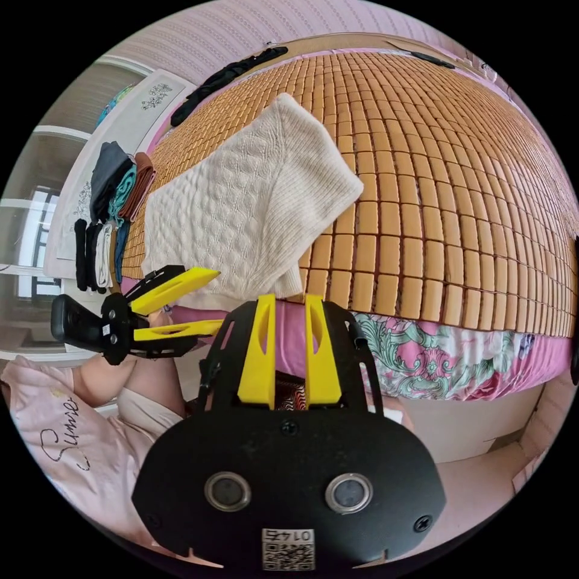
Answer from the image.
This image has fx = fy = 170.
Input: Find the depth of the surface at (212,249). In cm, please.
Output: Around 23.1cm.
Input: between the surface at (328,189) and the surface at (341,380) which is further from camera
Output: The surface at (328,189).
Input: As seen in the photo, which lies farther from the camera: the surface at (377,306) or the surface at (311,229)?
Output: The surface at (311,229).
Input: I need to know: is the surface at (347,383) nearer the camera than the surface at (430,277) is?
Output: Yes.
